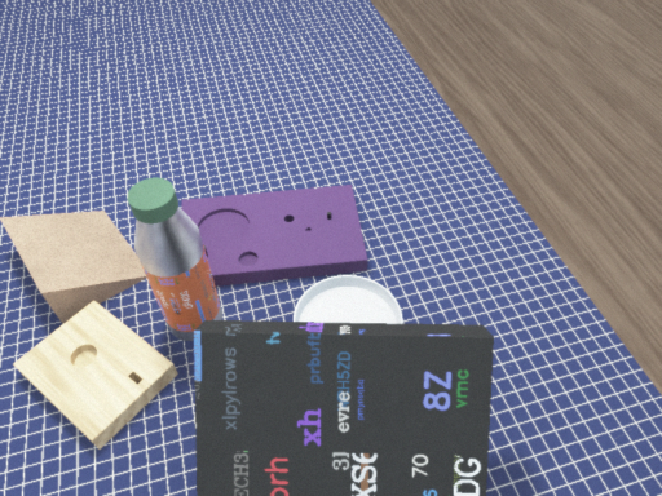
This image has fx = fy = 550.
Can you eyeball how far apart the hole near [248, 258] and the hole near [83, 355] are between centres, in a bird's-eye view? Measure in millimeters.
Approx. 153 mm
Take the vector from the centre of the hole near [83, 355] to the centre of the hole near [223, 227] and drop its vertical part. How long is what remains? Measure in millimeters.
Approx. 163 mm
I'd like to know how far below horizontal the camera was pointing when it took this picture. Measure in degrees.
Approx. 50°
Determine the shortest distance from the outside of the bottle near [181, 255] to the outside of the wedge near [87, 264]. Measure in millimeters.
Approx. 43 mm
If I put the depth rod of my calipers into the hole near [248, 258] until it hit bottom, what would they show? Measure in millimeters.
Approx. 5 mm
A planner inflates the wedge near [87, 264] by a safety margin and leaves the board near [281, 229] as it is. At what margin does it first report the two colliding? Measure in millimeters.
Approx. 26 mm
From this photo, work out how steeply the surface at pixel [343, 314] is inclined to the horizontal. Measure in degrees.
Approx. 0°
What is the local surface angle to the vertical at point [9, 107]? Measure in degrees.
Approx. 90°
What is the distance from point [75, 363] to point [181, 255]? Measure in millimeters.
Approx. 142 mm
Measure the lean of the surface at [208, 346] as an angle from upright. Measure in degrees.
Approx. 43°
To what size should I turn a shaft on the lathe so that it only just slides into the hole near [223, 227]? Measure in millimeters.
Approx. 49 mm
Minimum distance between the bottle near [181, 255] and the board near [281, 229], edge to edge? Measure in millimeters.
Approx. 8 mm
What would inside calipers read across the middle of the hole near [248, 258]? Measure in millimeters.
Approx. 17 mm
